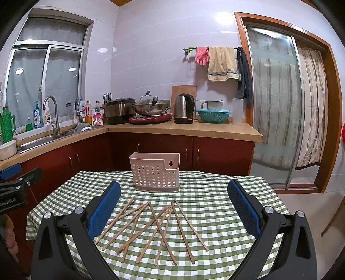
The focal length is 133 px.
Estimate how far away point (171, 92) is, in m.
1.33
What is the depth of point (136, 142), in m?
0.95
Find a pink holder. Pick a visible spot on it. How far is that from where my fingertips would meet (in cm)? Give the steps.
Where the fingertips would meet: pixel (174, 181), depth ≈ 12.9 cm
Pink holder: pixel (154, 172), depth ≈ 47.7 cm
Ahead = object depth - fingertip depth = 47.7 - 12.9 = 34.8 cm
Right of the fingertips ≈ -7.0 cm
Down from the fingertips ≈ 6.4 cm
Distance = sqrt(ahead^2 + right^2 + down^2) = sqrt(34.8^2 + (-7.0)^2 + 6.4^2) = 36.1 cm
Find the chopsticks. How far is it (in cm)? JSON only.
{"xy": [154, 234], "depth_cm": 30.0}
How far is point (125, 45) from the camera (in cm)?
135.6
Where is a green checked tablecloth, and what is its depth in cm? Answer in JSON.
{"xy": [215, 194], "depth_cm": 47.6}
